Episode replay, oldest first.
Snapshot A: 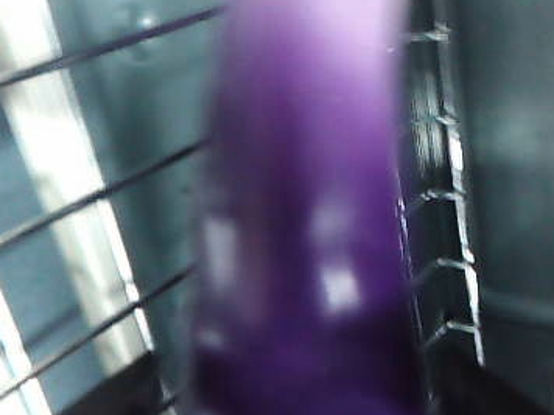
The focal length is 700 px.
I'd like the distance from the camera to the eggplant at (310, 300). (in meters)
0.111
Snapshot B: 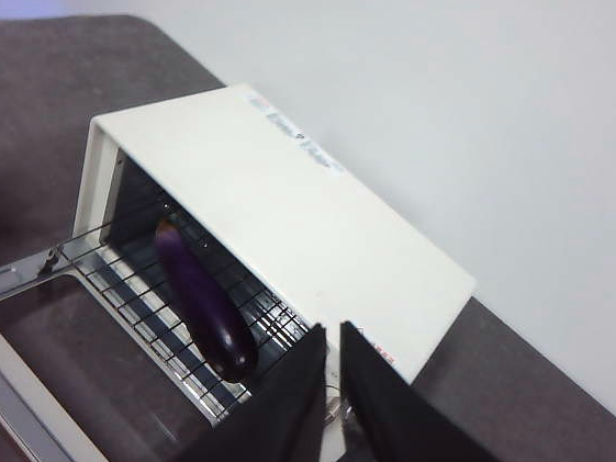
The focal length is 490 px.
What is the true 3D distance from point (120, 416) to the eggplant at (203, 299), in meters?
0.141
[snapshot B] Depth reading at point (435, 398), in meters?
0.655
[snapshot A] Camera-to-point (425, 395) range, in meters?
0.116
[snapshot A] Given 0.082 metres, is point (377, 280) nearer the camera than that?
No.
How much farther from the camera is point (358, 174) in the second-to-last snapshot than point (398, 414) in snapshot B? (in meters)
0.035
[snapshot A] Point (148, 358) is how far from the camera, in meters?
0.116
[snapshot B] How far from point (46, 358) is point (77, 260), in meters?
0.119
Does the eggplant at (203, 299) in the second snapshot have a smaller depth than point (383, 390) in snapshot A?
No.
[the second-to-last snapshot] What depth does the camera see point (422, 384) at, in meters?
0.116
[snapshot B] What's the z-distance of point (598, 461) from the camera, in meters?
0.695
